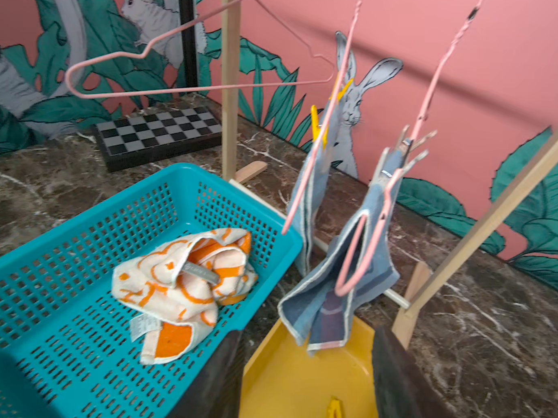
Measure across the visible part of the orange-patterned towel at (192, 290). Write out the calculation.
True size ~ 13.1 cm
Endpoints: (172, 241), (210, 331)
Apparent size = sqrt((210 - 172)**2 + (331 - 241)**2) = 98 px
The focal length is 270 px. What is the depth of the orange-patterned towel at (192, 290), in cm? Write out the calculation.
Depth = focal length * true size / apparent size = 270 * 13.1 / 98 = 36.1 cm
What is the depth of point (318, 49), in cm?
65.4
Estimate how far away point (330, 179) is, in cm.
68.6
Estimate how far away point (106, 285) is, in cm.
39.9
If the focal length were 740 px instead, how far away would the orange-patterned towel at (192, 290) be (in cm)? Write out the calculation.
Depth = focal length * true size / apparent size = 740 * 13.1 / 98 = 98.9 cm
